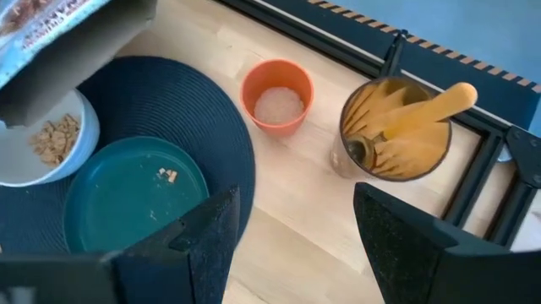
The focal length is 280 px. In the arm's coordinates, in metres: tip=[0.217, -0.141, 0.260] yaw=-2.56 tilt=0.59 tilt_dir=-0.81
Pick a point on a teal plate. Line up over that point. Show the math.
Teal plate: pixel (124, 201)
Going straight down, the gripper lands at: (301, 210)
Offset right in the picture ≈ -0.246 m
Offset up in the picture ≈ 0.011 m
Picture right, in the arm's axes = (cos(yaw), sin(yaw)) = (cos(-2.56), sin(-2.56)) = (-0.836, -0.549)
Picture up, in the arm's axes = (-sin(yaw), cos(yaw)) = (0.549, -0.836)
Move = offset right × picture right + offset up × picture up = -0.246 × (-0.836, -0.549) + 0.011 × (0.549, -0.836) = (0.212, 0.126) m
Goal = tip + move = (0.217, -0.141) + (0.212, 0.126) = (0.429, -0.015) m
Distance to move = √(0.212² + 0.126²) = 0.247 m
Lined up before the move (within 0.02 m)? 0.247 ≥ 0.02, so no
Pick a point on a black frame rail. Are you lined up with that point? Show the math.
Black frame rail: pixel (500, 134)
Going straight down, the gripper lands at: (301, 210)
Offset right in the picture ≈ 0.264 m
Offset up in the picture ≈ 0.096 m
Picture right, in the arm's axes = (cos(yaw), sin(yaw)) = (cos(-2.56), sin(-2.56)) = (-0.836, -0.549)
Picture up, in the arm's axes = (-sin(yaw), cos(yaw)) = (0.549, -0.836)
Move = offset right × picture right + offset up × picture up = 0.264 × (-0.836, -0.549) + 0.096 × (0.549, -0.836) = (-0.168, -0.225) m
Goal = tip + move = (0.217, -0.141) + (-0.168, -0.225) = (0.049, -0.366) m
Distance to move = √((-0.168)² + (-0.225)²) = 0.281 m
Lined up (within 0.02 m)? 0.281 ≥ 0.02, so no
